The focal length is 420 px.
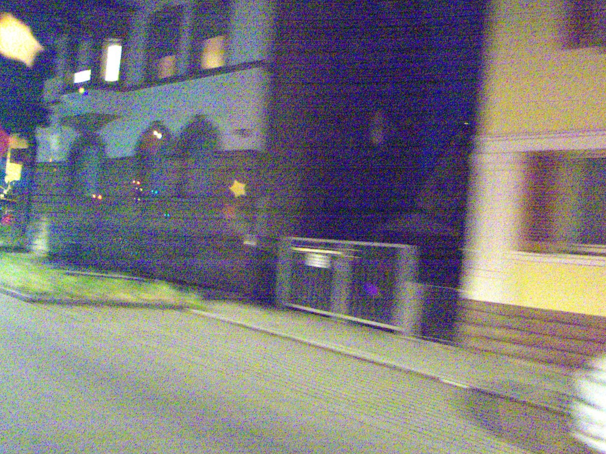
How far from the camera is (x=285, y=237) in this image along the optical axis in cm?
1099

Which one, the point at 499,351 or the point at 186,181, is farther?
the point at 186,181

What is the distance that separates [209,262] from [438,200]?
2618 cm

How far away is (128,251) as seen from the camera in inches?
444

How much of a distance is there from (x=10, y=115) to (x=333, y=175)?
862 centimetres

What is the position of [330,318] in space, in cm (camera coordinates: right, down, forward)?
(55, 178, 829)

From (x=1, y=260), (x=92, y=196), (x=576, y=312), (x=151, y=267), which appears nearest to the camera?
(x=576, y=312)

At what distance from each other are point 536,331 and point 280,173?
21.5 ft

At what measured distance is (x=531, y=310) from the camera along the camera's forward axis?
6.64m

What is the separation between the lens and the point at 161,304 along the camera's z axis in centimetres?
760

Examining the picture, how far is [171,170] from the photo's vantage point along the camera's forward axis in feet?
35.5

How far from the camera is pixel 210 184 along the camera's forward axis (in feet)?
34.0

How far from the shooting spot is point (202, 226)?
10135 millimetres

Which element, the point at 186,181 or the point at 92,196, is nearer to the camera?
the point at 186,181

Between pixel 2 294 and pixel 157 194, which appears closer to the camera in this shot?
pixel 2 294

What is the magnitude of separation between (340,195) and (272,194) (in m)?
3.89

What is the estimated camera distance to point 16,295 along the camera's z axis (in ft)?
23.2

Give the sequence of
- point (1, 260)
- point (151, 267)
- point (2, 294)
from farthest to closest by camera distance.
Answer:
point (151, 267), point (1, 260), point (2, 294)

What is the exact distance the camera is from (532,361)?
6.58 meters

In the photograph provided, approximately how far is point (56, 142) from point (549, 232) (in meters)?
14.1

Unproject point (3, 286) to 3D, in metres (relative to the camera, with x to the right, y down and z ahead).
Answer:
(-5.58, 1.07, 7.48)

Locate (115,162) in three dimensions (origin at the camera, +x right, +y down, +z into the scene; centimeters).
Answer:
(-547, -179, 1198)

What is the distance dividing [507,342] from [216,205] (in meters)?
6.67
